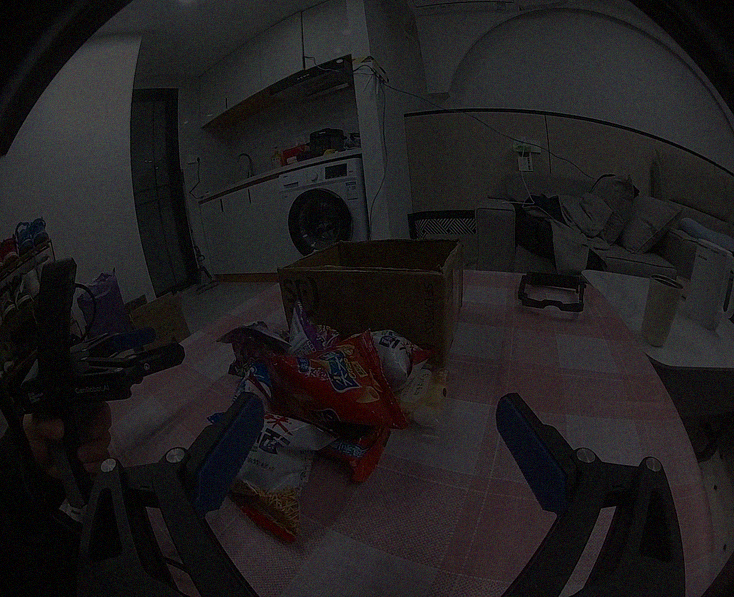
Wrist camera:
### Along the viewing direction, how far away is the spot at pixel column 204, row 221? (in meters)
2.244 m

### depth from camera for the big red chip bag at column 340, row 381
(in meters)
0.168 m

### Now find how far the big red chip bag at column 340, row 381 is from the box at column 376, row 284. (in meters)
0.123 m

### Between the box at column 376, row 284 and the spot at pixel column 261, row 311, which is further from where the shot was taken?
the spot at pixel column 261, row 311

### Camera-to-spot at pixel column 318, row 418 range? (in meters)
0.165 m

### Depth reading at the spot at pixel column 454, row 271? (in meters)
0.298 m

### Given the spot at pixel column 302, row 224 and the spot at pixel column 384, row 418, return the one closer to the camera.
the spot at pixel column 384, row 418

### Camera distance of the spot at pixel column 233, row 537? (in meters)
0.128 m

